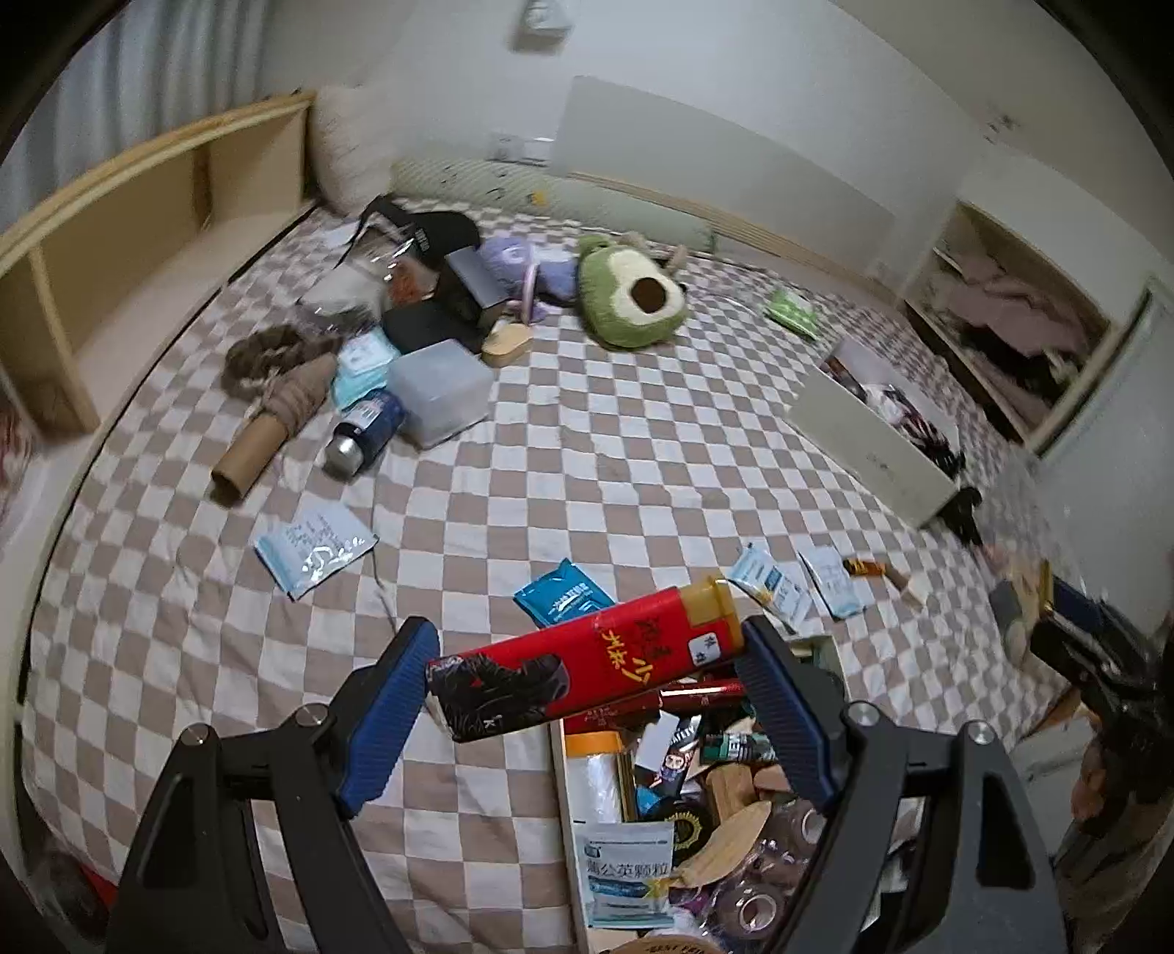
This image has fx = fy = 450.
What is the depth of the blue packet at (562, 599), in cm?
40.7
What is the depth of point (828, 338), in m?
0.97
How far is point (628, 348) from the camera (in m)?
0.68
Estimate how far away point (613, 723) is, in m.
0.30
